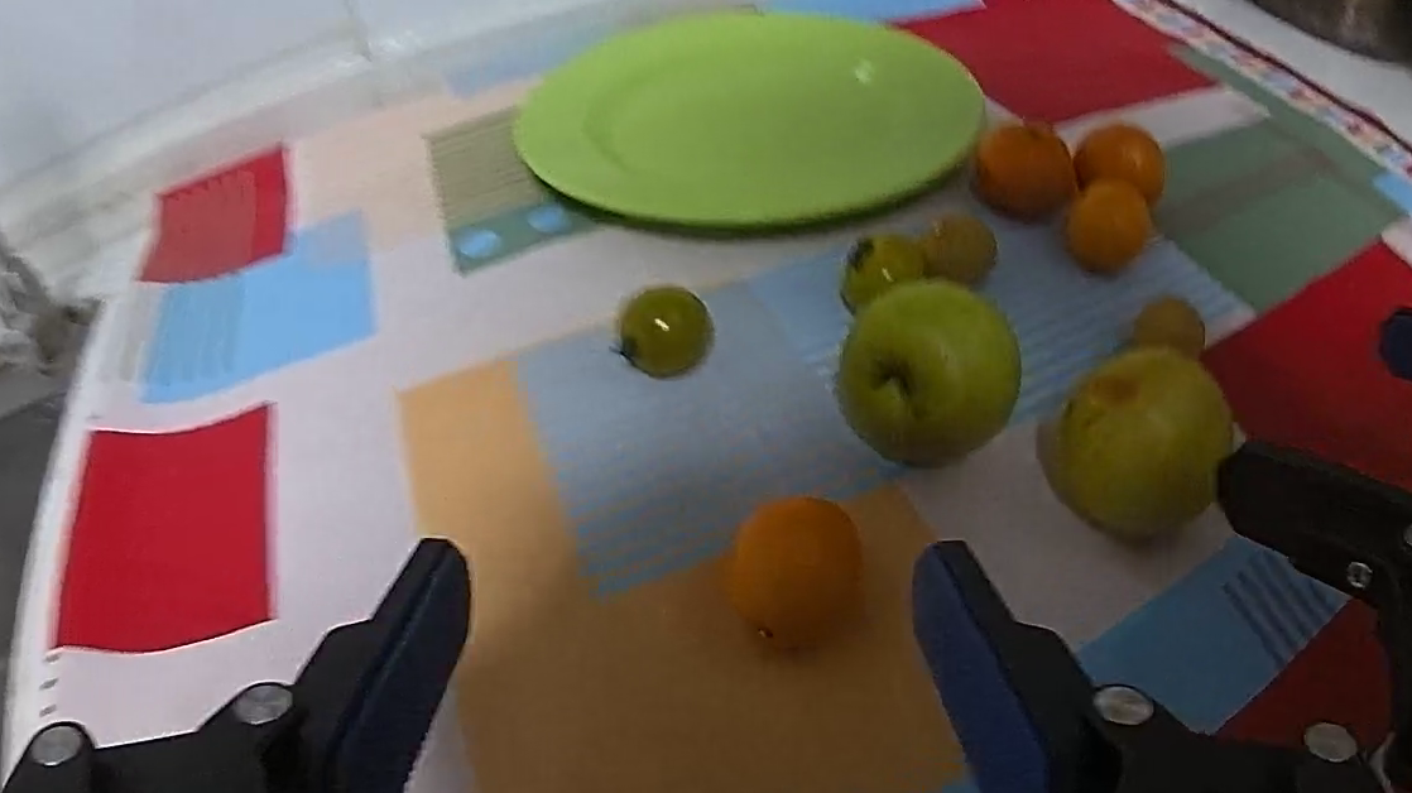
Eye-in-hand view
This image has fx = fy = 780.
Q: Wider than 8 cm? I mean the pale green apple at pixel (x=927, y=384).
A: No
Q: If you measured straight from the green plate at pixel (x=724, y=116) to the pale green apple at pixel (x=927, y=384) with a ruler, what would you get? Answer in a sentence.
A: The green plate at pixel (x=724, y=116) and the pale green apple at pixel (x=927, y=384) sit about 21.8 cm from each other.
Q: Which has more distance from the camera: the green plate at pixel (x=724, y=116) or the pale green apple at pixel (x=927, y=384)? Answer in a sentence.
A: Given the pale green apple at pixel (x=927, y=384) and the green plate at pixel (x=724, y=116), the farther one from the lens is the green plate.
